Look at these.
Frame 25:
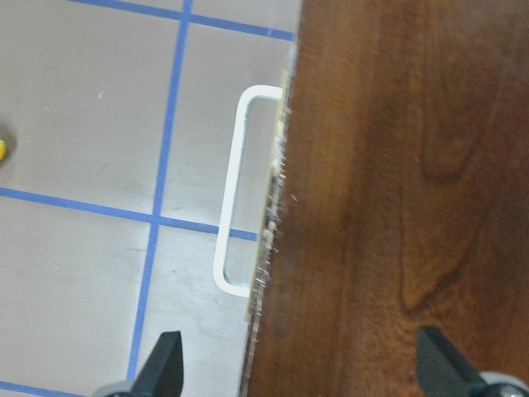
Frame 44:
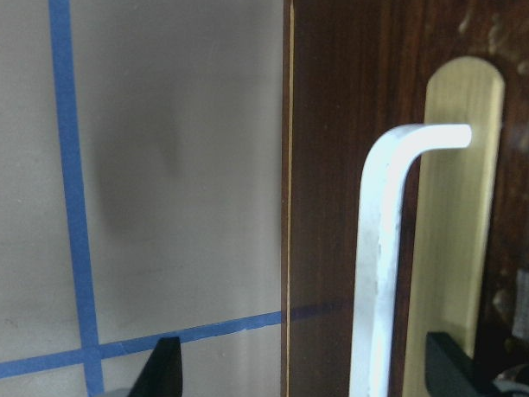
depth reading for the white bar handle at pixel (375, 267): 0.12 metres
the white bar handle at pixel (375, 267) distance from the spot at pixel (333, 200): 0.09 metres
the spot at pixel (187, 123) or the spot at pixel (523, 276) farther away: the spot at pixel (187, 123)
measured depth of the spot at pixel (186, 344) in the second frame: 0.27 metres
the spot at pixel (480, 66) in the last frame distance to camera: 0.12 metres
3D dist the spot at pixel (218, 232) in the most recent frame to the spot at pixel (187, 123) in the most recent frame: 0.07 metres
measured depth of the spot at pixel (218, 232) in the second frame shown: 0.27 metres
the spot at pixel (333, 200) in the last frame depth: 0.22 metres
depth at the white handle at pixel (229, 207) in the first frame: 0.46 metres
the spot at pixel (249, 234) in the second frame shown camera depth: 0.28 metres
